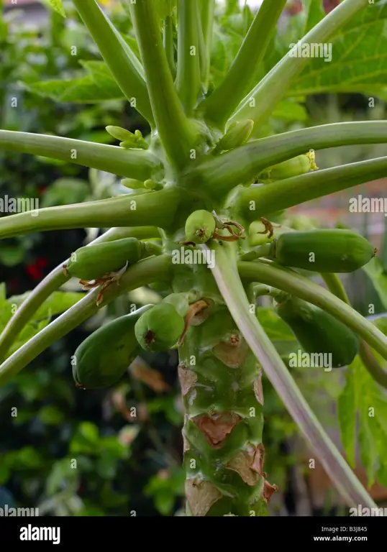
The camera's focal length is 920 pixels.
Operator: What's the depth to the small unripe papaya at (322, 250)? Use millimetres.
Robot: ~888 mm
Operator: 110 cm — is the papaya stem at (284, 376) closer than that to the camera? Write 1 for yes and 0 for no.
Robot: 1
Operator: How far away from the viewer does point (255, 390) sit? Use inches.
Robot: ~36.1 in
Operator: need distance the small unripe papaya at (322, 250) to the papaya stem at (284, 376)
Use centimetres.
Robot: ~16.8 cm
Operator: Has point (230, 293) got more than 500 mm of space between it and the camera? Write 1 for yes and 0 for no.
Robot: 1
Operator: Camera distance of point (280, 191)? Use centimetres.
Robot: ~88.9 cm
